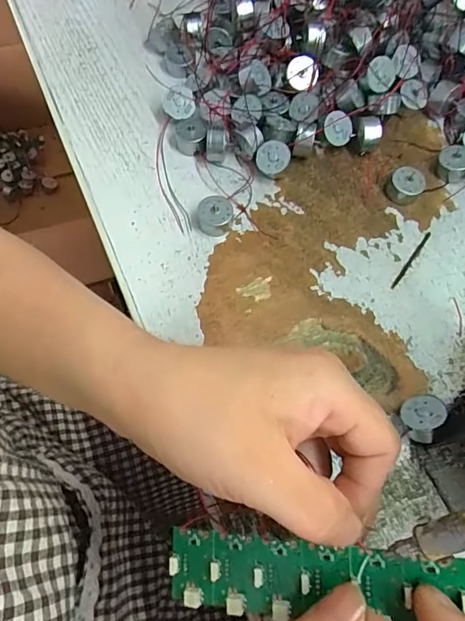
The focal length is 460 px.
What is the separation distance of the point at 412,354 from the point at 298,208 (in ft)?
0.407

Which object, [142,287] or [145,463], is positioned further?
[145,463]

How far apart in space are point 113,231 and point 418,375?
215mm

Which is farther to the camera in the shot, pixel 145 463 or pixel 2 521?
pixel 145 463

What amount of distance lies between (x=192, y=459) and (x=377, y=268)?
0.197 metres

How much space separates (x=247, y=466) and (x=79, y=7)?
412 millimetres

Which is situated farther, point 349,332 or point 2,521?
point 349,332

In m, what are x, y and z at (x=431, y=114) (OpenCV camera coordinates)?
(0.153, -0.151, 0.352)

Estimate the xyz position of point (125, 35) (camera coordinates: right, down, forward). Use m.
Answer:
(-0.089, -0.228, 0.378)

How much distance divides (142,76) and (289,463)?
0.321 m

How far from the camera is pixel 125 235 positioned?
0.304 metres

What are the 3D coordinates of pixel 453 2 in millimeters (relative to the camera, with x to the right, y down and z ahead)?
(165, -229, 339)

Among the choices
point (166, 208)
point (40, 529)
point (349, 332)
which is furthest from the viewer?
point (166, 208)

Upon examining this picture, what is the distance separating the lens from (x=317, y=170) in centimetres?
33.2

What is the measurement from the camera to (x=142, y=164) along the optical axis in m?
0.328

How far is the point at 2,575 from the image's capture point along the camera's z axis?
19.9 centimetres

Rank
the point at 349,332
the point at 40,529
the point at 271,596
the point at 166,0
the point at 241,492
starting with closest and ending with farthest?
1. the point at 241,492
2. the point at 271,596
3. the point at 40,529
4. the point at 349,332
5. the point at 166,0

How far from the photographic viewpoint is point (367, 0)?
342mm

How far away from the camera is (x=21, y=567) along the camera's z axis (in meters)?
0.210

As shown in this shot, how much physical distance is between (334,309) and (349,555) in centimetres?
14.6

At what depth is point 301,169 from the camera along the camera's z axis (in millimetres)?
331

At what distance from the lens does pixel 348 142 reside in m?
0.332

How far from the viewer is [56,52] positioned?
0.369 meters
